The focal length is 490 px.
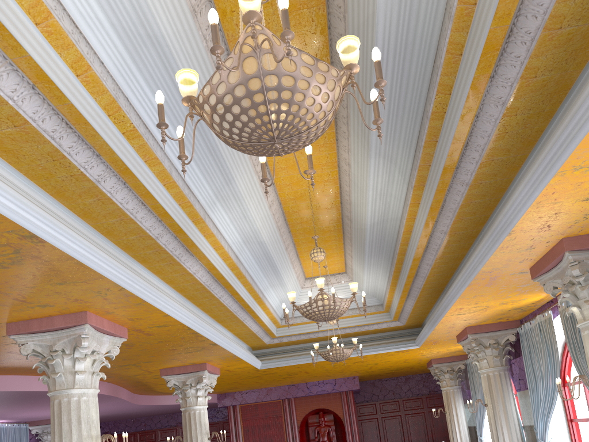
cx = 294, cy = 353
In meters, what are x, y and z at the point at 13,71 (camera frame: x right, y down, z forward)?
(-1.72, -1.73, 3.01)

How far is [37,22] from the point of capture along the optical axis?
116 inches

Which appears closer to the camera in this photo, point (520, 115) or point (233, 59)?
point (233, 59)

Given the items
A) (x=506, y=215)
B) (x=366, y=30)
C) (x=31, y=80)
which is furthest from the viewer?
(x=506, y=215)

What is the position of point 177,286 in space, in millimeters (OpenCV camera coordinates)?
(-1686, -967, 7094)

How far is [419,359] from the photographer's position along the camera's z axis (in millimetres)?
14379

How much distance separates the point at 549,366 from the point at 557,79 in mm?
5979

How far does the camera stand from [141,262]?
19.9ft

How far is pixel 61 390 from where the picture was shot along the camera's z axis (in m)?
6.00

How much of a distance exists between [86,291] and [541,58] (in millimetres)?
4500

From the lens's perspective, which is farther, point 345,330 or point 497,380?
point 345,330

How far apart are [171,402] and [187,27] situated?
519 inches

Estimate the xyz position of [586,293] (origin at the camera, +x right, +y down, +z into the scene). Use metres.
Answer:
(3.27, -0.67, 5.51)

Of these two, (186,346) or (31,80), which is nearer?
(31,80)

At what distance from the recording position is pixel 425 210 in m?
5.86

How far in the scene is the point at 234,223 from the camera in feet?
22.0

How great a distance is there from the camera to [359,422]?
61.8ft

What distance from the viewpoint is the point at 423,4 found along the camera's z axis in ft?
11.5

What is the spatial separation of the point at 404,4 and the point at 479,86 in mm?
793

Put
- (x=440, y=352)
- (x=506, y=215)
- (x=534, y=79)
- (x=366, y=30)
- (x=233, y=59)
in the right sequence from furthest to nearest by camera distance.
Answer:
(x=440, y=352) → (x=506, y=215) → (x=366, y=30) → (x=534, y=79) → (x=233, y=59)

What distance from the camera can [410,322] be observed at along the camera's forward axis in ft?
38.1

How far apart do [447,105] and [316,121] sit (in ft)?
7.96

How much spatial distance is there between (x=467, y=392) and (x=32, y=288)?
13281mm
